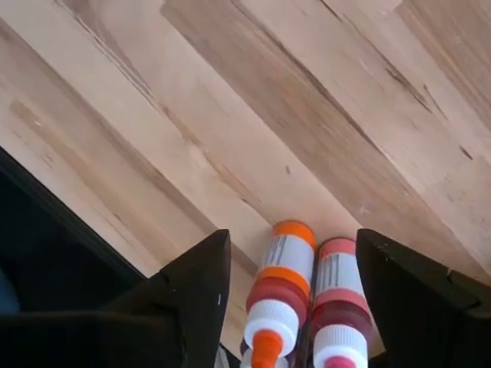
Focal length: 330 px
forward gap from the fingertips along the tool axis to the bottle at column 278, row 297	4.9 cm
wrist image vertical delta from the gripper's centerline to the bottle at column 278, row 297	Down by 6.3 cm
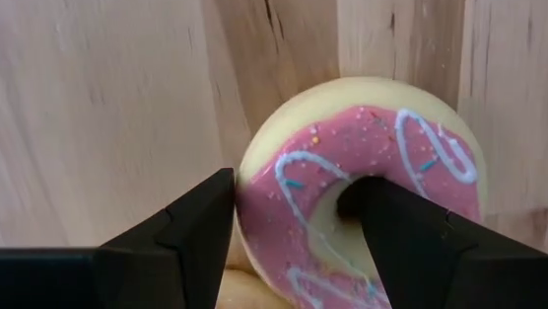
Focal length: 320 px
wrist image vertical delta from the gripper's centerline to the sugar-dusted donut at column 363, row 125	Up by 2.7 cm
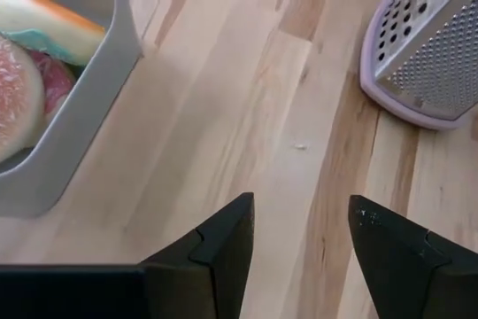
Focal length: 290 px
wrist image vertical delta from the gripper's centerline to the grater at column 447, row 48	Up by 6.4 cm
